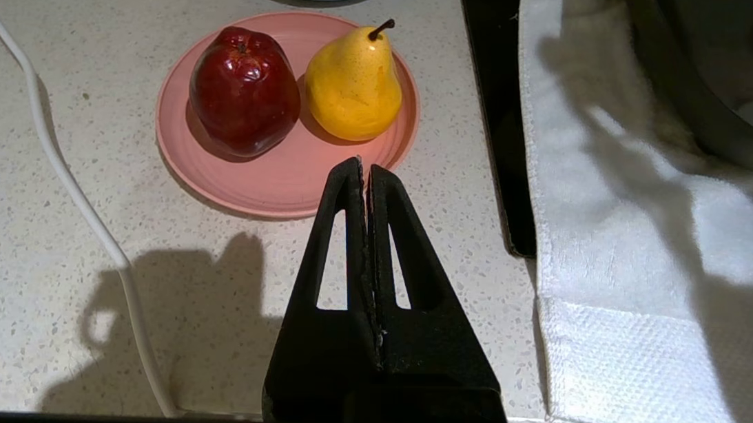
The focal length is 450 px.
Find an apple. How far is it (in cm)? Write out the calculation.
Location: (242, 89)
Endpoints: (200, 58), (290, 129)
Size in pixels = sqrt((290 - 200)**2 + (129 - 58)**2) = 115 px
True size ~ 7.1 cm
Depth = focal length * true size / size in pixels = 450 * 7.1 / 115 = 27.8 cm
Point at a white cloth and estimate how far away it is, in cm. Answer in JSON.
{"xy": [632, 251], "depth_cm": 29.4}
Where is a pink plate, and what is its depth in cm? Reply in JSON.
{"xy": [281, 183], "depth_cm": 31.6}
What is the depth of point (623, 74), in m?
0.367
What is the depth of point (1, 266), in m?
0.286
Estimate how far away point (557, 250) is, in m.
0.294
